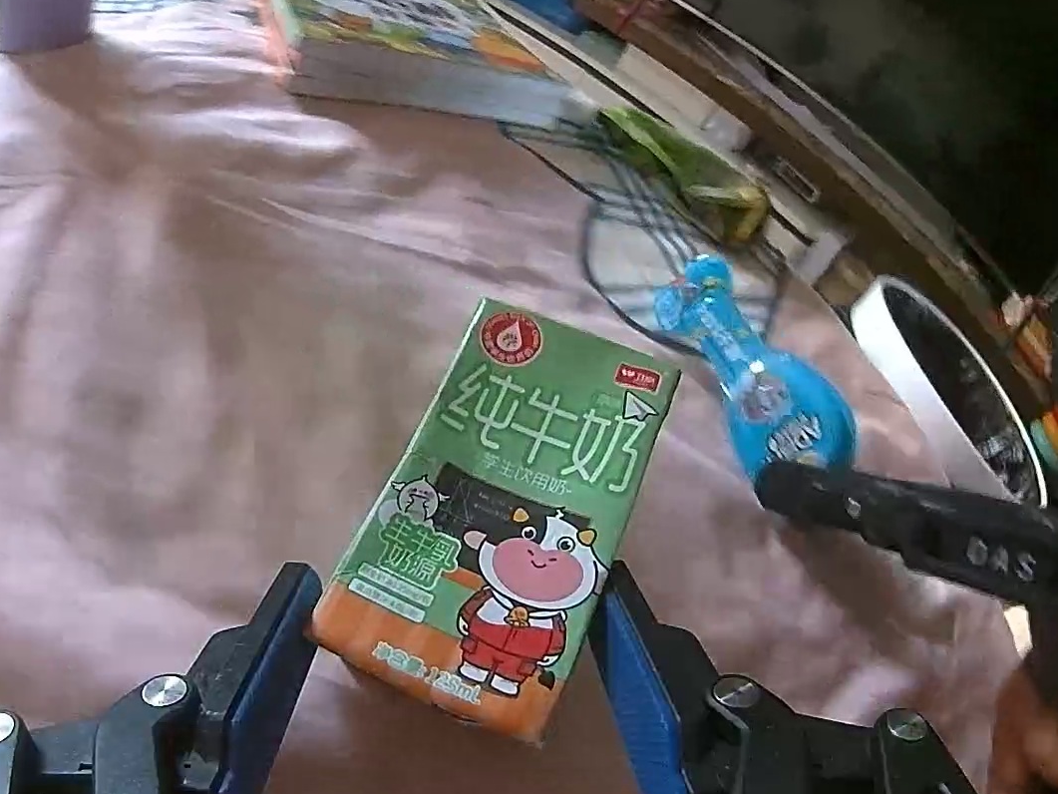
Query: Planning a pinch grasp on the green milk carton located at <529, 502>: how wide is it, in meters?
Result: Roughly 0.043 m.
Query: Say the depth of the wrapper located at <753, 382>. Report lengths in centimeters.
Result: Depth: 20.5 cm.
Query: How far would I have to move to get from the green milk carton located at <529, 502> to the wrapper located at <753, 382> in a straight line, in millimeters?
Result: Approximately 139 mm.
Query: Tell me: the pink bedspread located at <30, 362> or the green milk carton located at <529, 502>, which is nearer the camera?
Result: Closer: the green milk carton
